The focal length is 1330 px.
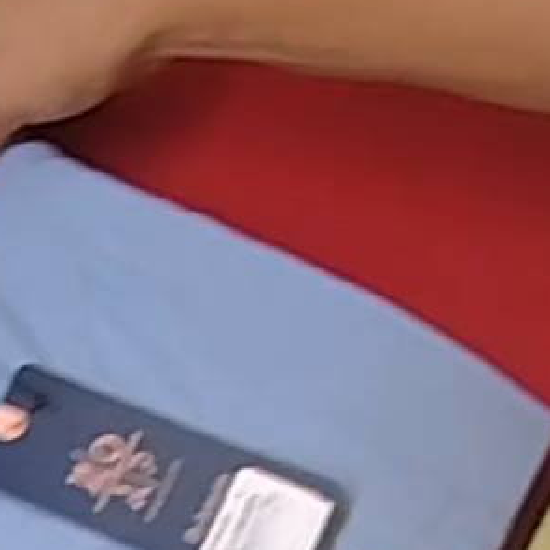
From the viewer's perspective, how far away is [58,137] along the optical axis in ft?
1.627

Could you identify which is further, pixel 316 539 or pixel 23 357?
pixel 23 357

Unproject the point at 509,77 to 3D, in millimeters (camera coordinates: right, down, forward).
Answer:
(75, -63, 449)

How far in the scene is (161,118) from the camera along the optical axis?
495 mm

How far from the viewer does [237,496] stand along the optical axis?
420 mm

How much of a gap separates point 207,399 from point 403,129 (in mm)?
129

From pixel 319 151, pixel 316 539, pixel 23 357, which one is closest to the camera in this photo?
pixel 316 539

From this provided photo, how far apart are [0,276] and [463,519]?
0.183 meters

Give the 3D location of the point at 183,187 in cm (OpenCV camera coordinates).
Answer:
(-3.4, -3.3, 50.4)

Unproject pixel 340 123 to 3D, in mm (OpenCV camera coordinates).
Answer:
(23, -54, 497)

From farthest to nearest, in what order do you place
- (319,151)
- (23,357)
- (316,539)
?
(319,151) > (23,357) > (316,539)

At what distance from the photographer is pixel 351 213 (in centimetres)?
50.7

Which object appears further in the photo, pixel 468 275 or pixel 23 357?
pixel 468 275

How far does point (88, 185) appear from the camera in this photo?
1.610ft

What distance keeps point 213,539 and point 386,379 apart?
0.079 metres

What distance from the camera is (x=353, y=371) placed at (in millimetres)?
440

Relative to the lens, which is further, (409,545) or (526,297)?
(526,297)

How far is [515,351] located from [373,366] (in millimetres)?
86

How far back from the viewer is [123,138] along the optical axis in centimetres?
49.7

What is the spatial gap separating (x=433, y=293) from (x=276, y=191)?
0.070 m

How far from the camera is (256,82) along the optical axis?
49.2cm

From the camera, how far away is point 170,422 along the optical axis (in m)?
0.438

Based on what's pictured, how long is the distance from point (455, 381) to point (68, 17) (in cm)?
17.7
